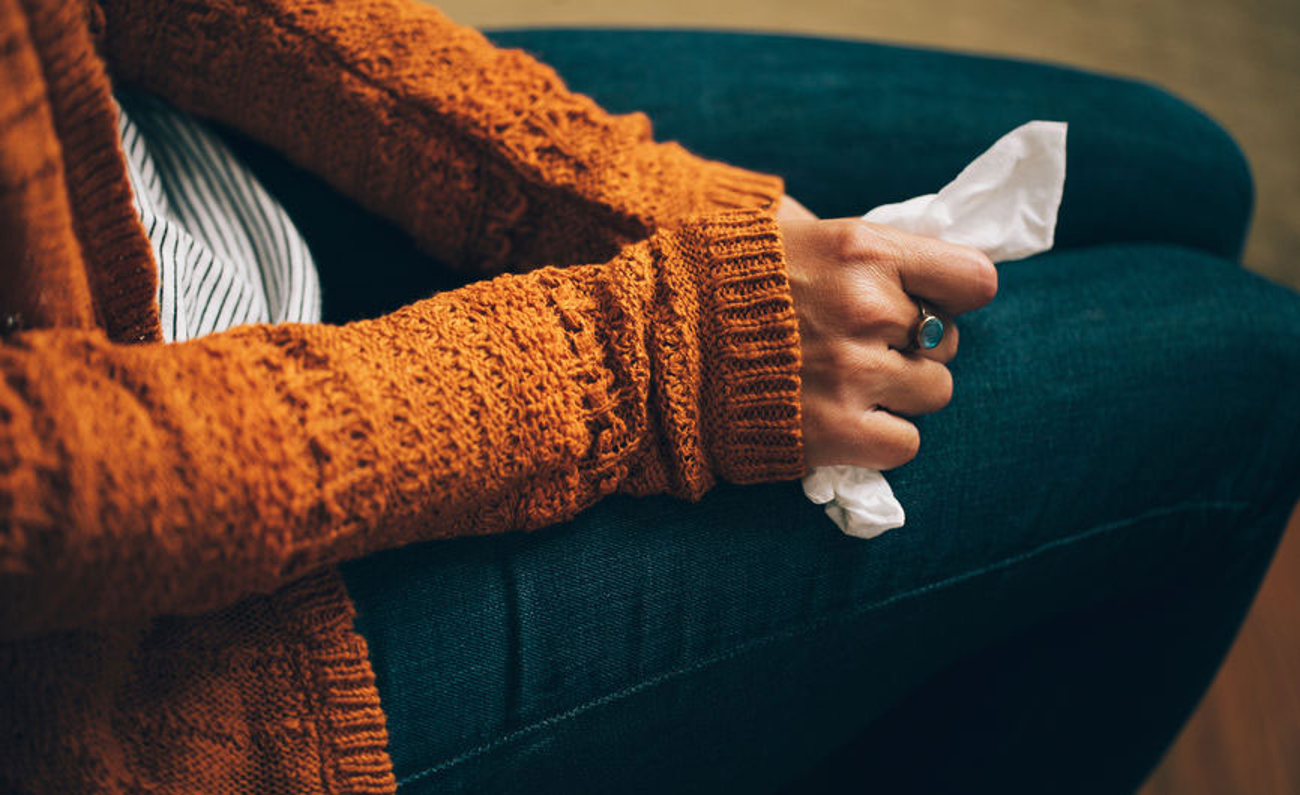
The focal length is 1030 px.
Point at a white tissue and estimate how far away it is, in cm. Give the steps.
Location: (984, 224)
Edge pixels: (836, 524), (1035, 122)
Span in the image = √((1035 - 836)² + (524 - 122)²) = 449 px
Physical span ≈ 14.5 cm
Distance = focal length × physical span / span in the image = 1030 × 14.5 / 449 = 33.3 cm
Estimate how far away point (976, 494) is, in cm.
34.4
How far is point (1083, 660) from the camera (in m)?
0.40
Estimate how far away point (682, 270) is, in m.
0.31
